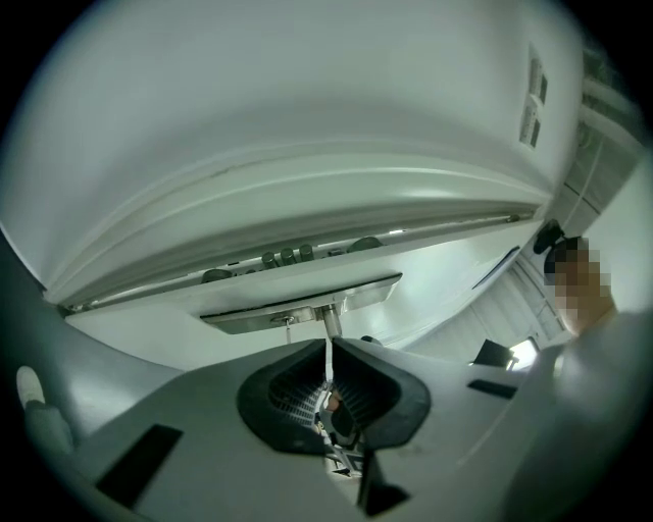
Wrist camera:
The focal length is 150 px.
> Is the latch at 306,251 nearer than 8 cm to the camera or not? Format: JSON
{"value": false}
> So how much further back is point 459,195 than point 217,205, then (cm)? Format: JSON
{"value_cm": 5.7}
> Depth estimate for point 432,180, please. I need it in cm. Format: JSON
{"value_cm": 15.9}
